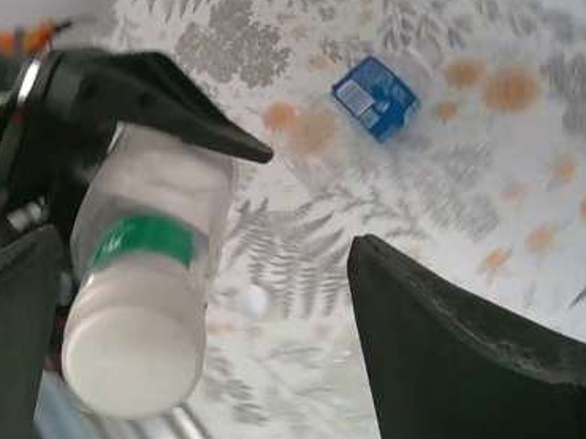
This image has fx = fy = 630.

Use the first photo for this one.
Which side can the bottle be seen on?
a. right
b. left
b
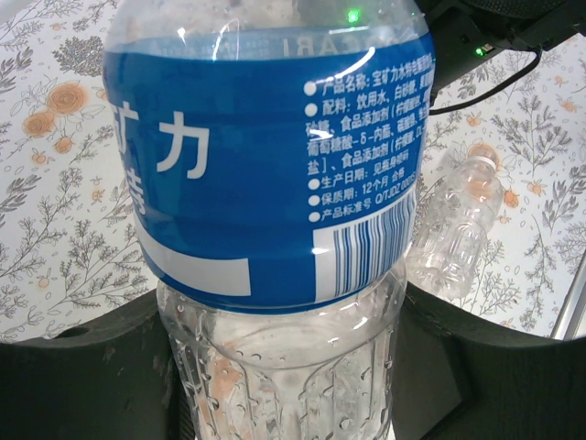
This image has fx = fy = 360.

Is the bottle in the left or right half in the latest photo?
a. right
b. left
a
